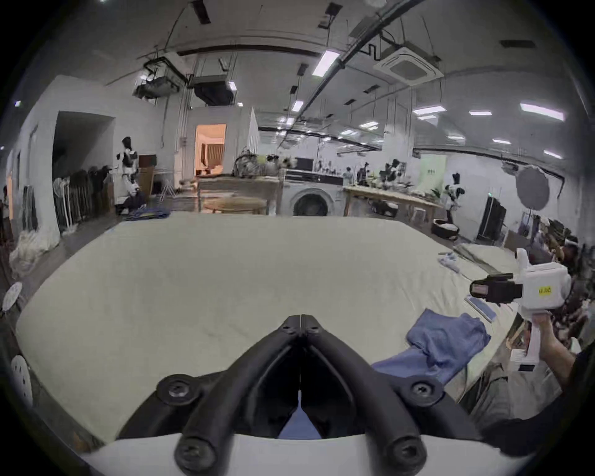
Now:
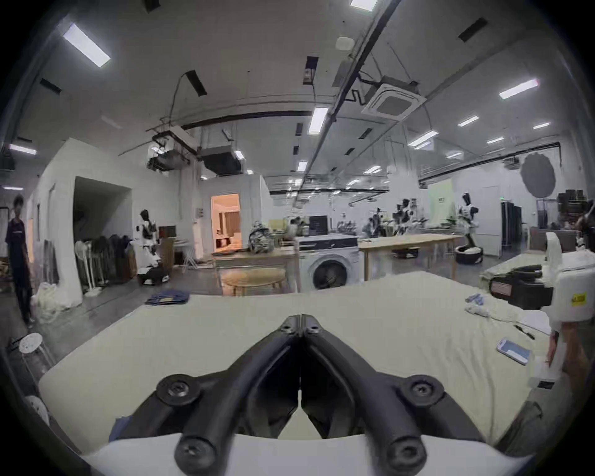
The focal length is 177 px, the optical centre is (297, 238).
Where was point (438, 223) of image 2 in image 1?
[422, 191]
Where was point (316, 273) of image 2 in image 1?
[297, 205]
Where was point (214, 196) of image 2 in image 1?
[200, 125]
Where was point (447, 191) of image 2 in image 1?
[439, 166]
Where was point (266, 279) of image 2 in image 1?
[247, 205]
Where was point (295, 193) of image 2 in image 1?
[284, 133]
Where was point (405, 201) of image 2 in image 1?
[395, 161]
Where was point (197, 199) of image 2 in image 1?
[182, 128]
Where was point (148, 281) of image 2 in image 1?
[125, 210]
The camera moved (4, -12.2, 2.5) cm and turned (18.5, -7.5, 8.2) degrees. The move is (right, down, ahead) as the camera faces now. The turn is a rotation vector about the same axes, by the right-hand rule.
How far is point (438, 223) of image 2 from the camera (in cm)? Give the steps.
Match in image 1: (422, 191)
Lens distortion: too large to triangulate
Estimated depth ≈ 412.8 cm
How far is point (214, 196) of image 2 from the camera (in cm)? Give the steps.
Match in image 1: (200, 125)
Lens distortion: too large to triangulate
Estimated depth ≈ 618.6 cm
